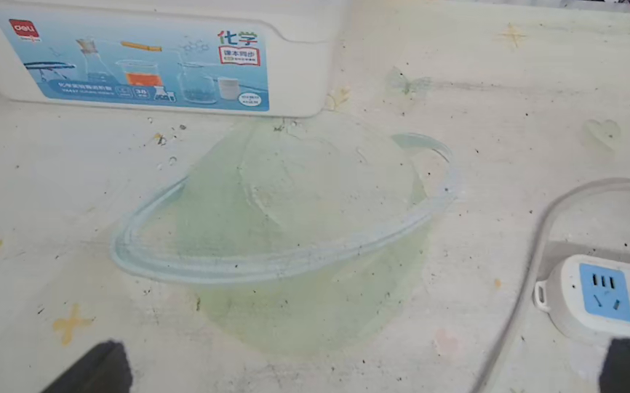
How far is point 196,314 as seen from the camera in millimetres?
362

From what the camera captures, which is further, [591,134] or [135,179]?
[591,134]

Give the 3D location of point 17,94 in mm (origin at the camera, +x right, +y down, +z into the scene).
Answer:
(-242, -82, 427)

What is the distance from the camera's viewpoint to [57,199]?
399 mm

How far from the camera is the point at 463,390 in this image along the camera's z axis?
34.2 centimetres

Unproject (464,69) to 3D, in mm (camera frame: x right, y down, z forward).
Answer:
(153, -121, 473)

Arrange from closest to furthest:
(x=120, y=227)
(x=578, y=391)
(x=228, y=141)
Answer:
(x=578, y=391) < (x=120, y=227) < (x=228, y=141)

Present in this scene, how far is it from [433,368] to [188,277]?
7.05 inches

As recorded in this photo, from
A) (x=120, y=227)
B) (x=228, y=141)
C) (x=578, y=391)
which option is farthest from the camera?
(x=228, y=141)

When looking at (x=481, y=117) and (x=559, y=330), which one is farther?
(x=481, y=117)

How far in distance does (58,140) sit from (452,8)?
1.318 ft

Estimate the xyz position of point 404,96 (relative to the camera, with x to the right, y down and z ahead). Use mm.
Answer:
(87, -91, 454)

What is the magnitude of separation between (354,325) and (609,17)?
0.454m

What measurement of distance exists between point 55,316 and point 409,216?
0.251m

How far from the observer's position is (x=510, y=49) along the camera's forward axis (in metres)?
0.489

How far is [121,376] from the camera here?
0.345 ft

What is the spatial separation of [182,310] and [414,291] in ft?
0.526

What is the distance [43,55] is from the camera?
38.0 centimetres

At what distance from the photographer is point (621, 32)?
50.9 cm

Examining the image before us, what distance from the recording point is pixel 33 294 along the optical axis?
36.8 centimetres

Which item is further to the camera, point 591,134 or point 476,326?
point 591,134

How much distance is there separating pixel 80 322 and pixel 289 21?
22.9 cm

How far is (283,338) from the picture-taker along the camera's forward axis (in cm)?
35.5
